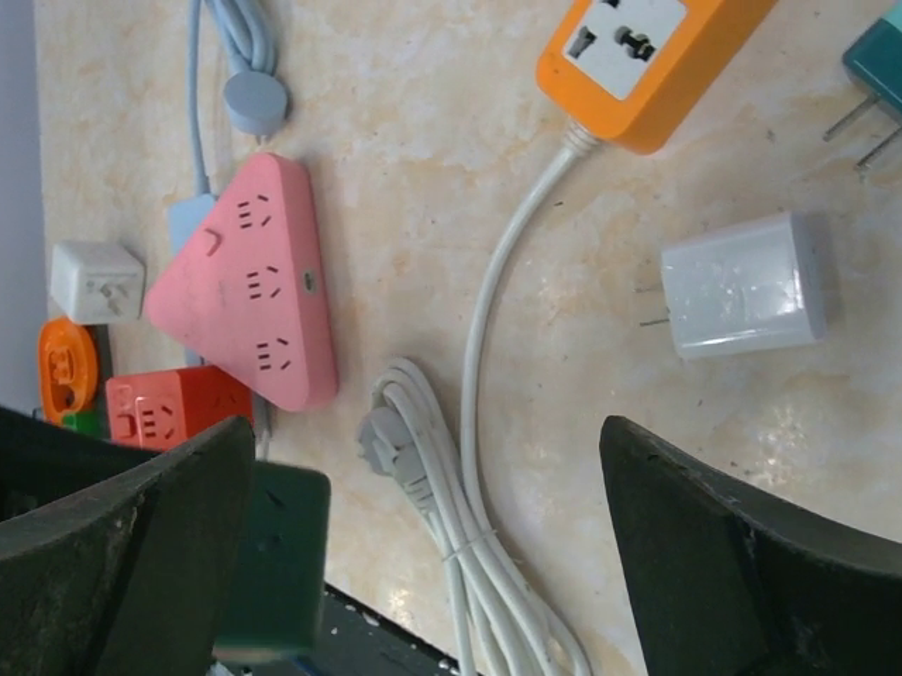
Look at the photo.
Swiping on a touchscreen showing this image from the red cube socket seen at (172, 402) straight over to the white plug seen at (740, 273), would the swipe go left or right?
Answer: Right
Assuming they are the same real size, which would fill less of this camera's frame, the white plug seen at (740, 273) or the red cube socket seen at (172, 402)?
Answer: The red cube socket
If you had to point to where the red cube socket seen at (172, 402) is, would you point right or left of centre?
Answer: Left
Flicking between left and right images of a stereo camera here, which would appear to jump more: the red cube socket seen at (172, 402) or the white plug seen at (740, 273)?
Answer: The white plug
